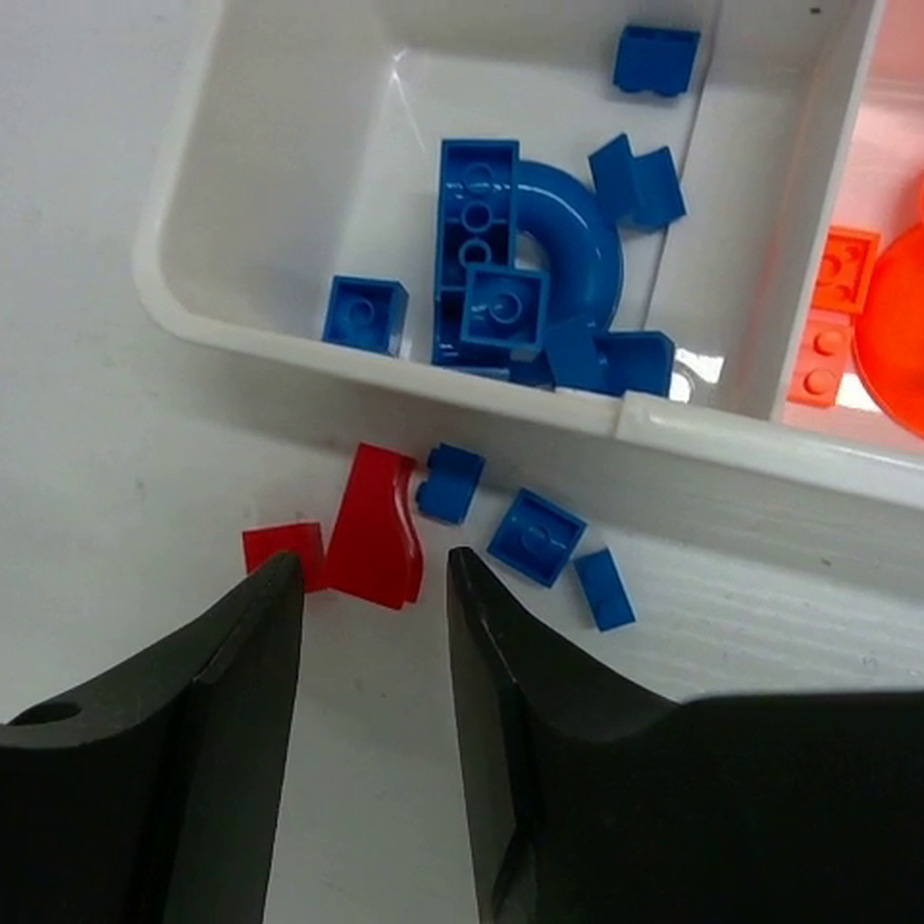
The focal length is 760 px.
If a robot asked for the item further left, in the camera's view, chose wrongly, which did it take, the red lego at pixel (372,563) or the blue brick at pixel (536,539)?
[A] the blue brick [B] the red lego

A

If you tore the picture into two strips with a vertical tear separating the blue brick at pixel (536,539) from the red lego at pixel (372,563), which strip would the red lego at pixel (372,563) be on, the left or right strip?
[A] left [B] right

A

